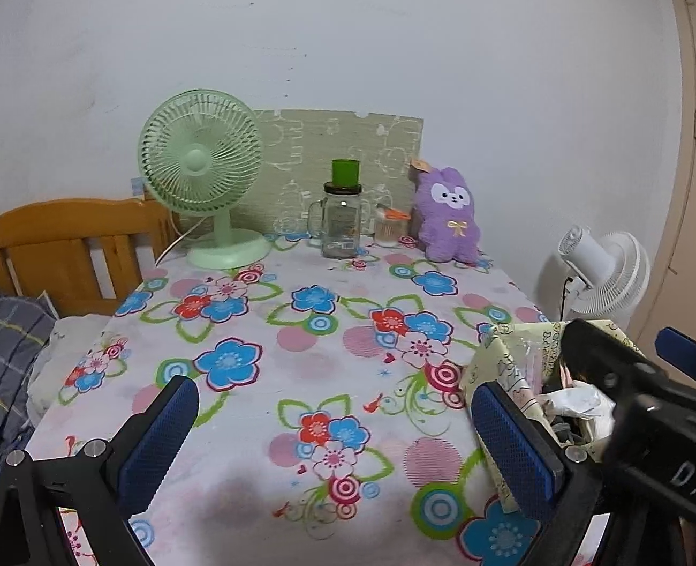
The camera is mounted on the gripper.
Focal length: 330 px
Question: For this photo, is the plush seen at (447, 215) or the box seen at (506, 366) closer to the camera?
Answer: the box

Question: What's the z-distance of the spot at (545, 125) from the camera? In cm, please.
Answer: approx. 67.3 cm

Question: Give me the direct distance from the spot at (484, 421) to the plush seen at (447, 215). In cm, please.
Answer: approx. 59.8 cm

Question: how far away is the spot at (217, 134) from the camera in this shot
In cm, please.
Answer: approx. 43.2 cm

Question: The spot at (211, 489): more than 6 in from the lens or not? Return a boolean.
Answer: true

